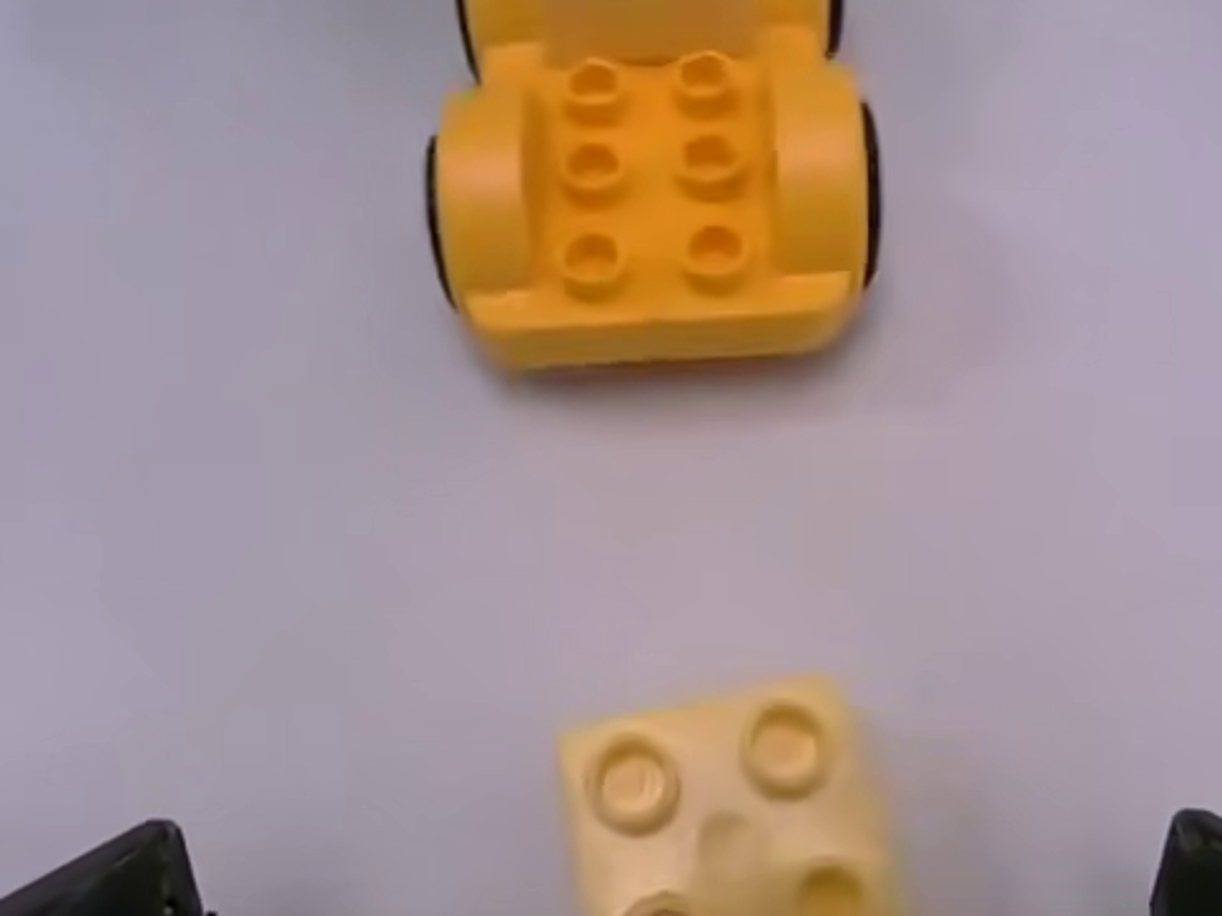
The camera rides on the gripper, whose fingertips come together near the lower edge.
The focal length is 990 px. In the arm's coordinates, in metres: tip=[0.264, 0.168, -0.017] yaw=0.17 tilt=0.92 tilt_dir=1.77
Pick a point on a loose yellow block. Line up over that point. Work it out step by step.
Loose yellow block: pixel (731, 854)
Going straight down, the gripper lands at: (679, 880)
Offset right in the image ≈ 0.005 m
Offset up in the image ≈ 0.002 m
Image right, in the arm's axes = (cos(yaw), sin(yaw)) = (cos(0.17), sin(0.17)) = (0.986, 0.169)
Image up, in the arm's axes = (-sin(yaw), cos(yaw)) = (-0.169, 0.986)
Move = offset right × image right + offset up × image up = 0.005 × (0.986, 0.169) + 0.002 × (-0.169, 0.986) = (0.005, 0.003) m
Goal = tip + move = (0.264, 0.168) + (0.005, 0.003) = (0.269, 0.171) m
Distance to move = √(0.005² + 0.003²) = 0.006 m
Lined up to begin with (within 0.02 m)? 0.006 < 0.02, so yes
